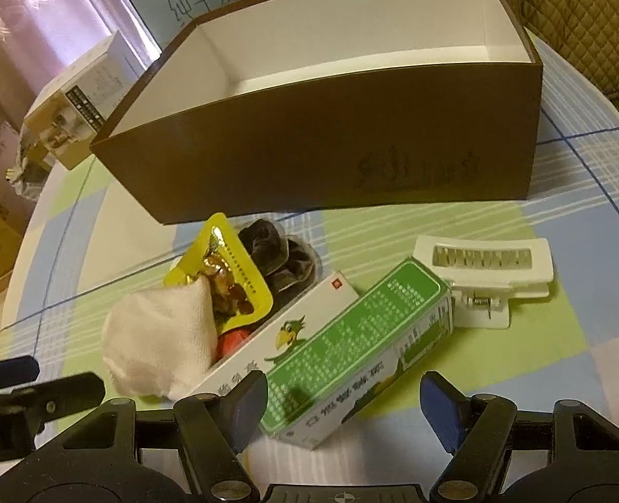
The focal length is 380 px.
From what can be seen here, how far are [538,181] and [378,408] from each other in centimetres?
20.5

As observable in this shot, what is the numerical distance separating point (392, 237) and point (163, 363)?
181 millimetres

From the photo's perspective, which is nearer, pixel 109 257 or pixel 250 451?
pixel 250 451

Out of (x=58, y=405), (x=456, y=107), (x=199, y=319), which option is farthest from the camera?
(x=199, y=319)

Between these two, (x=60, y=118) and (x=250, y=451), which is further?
(x=60, y=118)

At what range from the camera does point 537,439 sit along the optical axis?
72mm

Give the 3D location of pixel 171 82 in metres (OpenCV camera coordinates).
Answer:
(-0.156, -0.189, 0.383)

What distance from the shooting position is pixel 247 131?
0.250 meters

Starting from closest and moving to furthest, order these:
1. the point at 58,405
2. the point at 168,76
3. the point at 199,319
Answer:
the point at 58,405
the point at 199,319
the point at 168,76

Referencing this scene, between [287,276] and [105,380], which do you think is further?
[105,380]

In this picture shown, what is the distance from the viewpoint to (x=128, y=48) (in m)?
0.550

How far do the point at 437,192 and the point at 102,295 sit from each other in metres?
0.332

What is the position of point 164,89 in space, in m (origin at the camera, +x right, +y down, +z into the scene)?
(-0.159, -0.178, 0.374)

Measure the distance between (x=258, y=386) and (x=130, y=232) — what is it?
336 millimetres

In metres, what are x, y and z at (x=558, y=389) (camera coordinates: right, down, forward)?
(0.140, 0.076, 0.175)

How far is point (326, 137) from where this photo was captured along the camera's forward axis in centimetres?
24.4

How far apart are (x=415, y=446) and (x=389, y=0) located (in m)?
0.422

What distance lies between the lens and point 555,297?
0.206m

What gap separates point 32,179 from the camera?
38.61 inches

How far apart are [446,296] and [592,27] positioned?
734 mm

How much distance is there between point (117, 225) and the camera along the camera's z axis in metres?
0.415

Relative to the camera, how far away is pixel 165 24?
443mm

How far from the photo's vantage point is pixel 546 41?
52.2 cm
